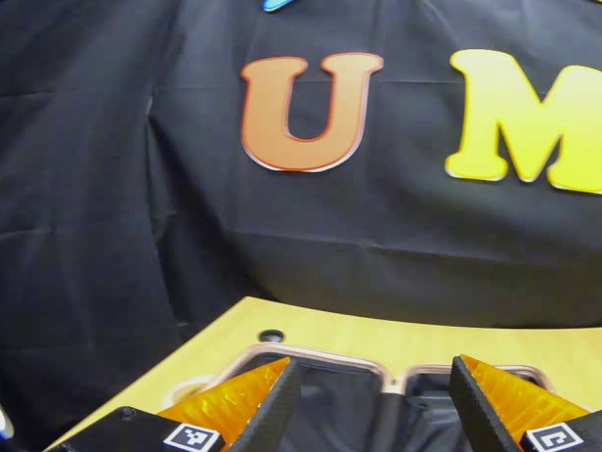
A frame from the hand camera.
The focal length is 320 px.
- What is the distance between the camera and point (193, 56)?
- 63.7 centimeters.
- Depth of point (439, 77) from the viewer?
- 48.1 centimeters.
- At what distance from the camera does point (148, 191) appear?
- 71.3 centimeters.
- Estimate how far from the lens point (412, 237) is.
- 55.6 centimeters.
